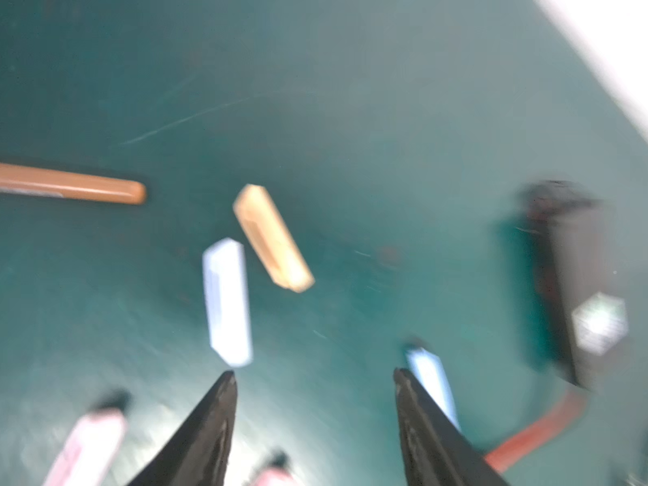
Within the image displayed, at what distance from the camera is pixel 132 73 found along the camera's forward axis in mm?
135

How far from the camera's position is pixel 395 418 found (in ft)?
0.634

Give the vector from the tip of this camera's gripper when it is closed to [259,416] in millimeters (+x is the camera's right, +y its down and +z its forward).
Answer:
(-32, 45, 62)

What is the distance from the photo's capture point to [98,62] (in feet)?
0.423

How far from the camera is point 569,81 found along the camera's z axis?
0.934 feet

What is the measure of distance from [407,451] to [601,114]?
40.0 centimetres

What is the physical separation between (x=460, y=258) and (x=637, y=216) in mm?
278

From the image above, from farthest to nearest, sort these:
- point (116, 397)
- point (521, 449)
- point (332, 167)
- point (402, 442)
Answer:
point (521, 449), point (332, 167), point (116, 397), point (402, 442)

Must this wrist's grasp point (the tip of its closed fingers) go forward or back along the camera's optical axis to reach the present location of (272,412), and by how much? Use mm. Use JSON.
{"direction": "forward", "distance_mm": 65}

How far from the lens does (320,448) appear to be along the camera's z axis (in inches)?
6.76

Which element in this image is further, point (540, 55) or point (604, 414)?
point (604, 414)

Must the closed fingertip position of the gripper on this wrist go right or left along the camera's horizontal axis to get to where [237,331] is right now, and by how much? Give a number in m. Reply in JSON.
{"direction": "left", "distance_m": 0.041}

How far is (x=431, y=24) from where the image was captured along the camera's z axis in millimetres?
214

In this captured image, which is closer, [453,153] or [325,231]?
[325,231]

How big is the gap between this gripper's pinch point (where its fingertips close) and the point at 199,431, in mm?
38

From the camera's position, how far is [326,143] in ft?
0.581

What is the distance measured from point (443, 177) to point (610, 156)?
24.4 centimetres

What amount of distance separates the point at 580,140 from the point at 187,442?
1.309 ft

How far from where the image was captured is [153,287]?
0.138 metres

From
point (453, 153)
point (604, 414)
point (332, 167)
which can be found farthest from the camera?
point (604, 414)

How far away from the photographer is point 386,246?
0.193 metres

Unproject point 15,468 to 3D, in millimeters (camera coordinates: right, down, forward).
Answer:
(-134, 92, 116)

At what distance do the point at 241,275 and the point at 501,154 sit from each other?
23.7 centimetres

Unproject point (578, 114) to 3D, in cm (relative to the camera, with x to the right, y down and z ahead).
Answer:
(26.2, -12.5, 28.8)

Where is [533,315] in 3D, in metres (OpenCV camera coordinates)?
(0.185, 0.060, 0.252)

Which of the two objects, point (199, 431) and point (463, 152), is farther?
point (463, 152)

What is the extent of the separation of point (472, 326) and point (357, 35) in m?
0.221
